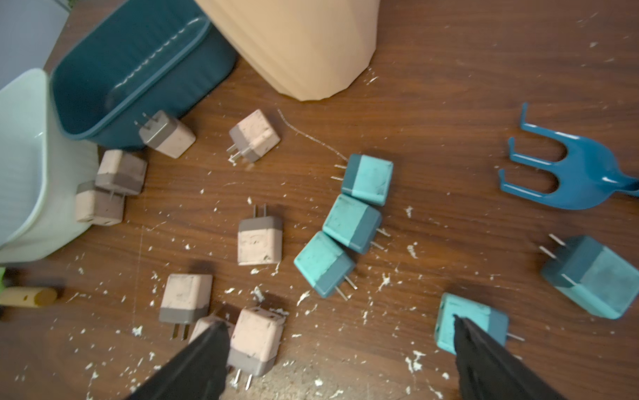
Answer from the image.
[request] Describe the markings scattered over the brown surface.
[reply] The brown wood-like surface is dotted with whitish specks and patches.
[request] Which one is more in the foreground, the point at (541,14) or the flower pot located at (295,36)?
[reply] Should be the flower pot located at (295,36).
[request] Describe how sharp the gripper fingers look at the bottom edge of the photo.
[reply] Blurry and out of focus
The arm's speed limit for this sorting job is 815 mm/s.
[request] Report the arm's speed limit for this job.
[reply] 815 mm/s
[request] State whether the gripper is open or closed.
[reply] Open
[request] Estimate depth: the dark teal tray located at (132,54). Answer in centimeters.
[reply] It's 39.9 cm away.
